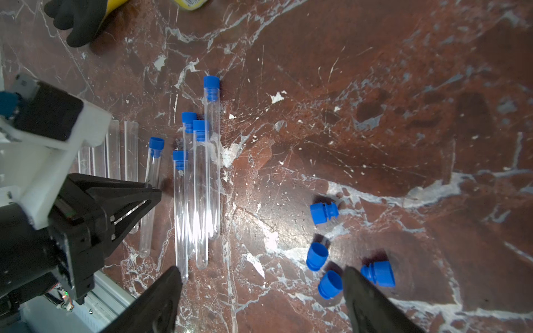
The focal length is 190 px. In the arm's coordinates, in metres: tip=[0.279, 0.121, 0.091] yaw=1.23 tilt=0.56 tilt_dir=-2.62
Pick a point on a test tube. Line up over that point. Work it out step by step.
Test tube: pixel (178, 155)
Spot straight below the gripper: (301, 216)
Offset right in the picture ≈ -0.135 m
Offset up in the picture ≈ 0.050 m
Picture right, in the arm's axes = (cos(yaw), sin(yaw)) = (cos(1.23), sin(1.23)) = (0.334, 0.942)
Picture up, in the arm's axes = (-sin(yaw), cos(yaw)) = (-0.942, 0.334)
Move = offset right × picture right + offset up × picture up = -0.135 × (0.334, 0.942) + 0.050 × (-0.942, 0.334) = (-0.092, -0.110) m
New position = tip + move = (0.279, 0.121) + (-0.092, -0.110) = (0.187, 0.011) m
Distance to move = √((-0.092)² + (-0.110)²) = 0.143 m
Lined up before the move (within 0.02 m)? 0.143 ≥ 0.02, so no
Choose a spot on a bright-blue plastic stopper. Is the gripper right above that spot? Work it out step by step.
Bright-blue plastic stopper: pixel (322, 211)
Spot straight below the gripper: (301, 216)
Offset right in the picture ≈ 0.021 m
Offset up in the picture ≈ 0.013 m
Picture right, in the arm's axes = (cos(yaw), sin(yaw)) = (cos(1.23), sin(1.23)) = (0.334, 0.942)
Picture up, in the arm's axes = (-sin(yaw), cos(yaw)) = (-0.942, 0.334)
Move = offset right × picture right + offset up × picture up = 0.021 × (0.334, 0.942) + 0.013 × (-0.942, 0.334) = (-0.005, 0.024) m
New position = tip + move = (0.279, 0.121) + (-0.005, 0.024) = (0.274, 0.145) m
Distance to move = √((-0.005)² + 0.024²) = 0.025 m
Lined up (within 0.02 m)? 0.025 ≥ 0.02, so no
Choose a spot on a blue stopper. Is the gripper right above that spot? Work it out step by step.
Blue stopper: pixel (330, 286)
Spot straight below the gripper: (301, 216)
Offset right in the picture ≈ 0.029 m
Offset up in the picture ≈ -0.045 m
Picture right, in the arm's axes = (cos(yaw), sin(yaw)) = (cos(1.23), sin(1.23)) = (0.334, 0.942)
Picture up, in the arm's axes = (-sin(yaw), cos(yaw)) = (-0.942, 0.334)
Move = offset right × picture right + offset up × picture up = 0.029 × (0.334, 0.942) + (-0.045) × (-0.942, 0.334) = (0.052, 0.012) m
New position = tip + move = (0.279, 0.121) + (0.052, 0.012) = (0.331, 0.133) m
Distance to move = √(0.052² + 0.012²) = 0.053 m
Lined up (within 0.02 m)? 0.053 ≥ 0.02, so no
